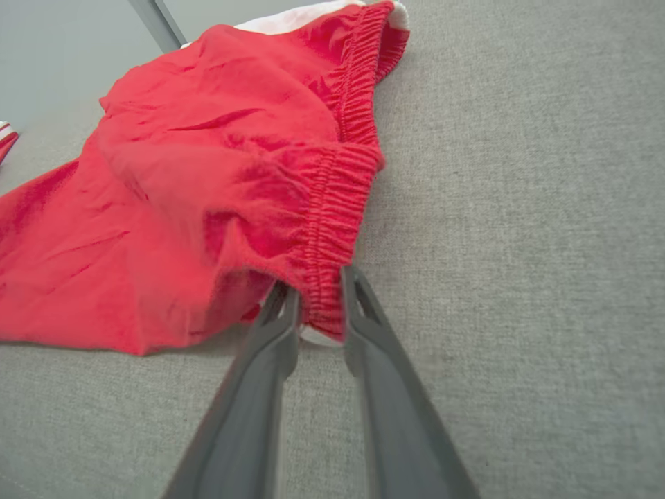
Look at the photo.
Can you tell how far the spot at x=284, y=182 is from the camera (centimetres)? 11.5 centimetres
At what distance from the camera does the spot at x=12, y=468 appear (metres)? 0.148 metres
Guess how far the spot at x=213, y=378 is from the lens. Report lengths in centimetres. 12.8 centimetres
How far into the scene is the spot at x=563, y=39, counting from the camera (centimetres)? 16.1 centimetres
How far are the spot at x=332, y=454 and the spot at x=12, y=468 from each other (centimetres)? 16.7 centimetres
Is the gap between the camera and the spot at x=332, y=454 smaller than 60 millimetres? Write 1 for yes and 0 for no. 0
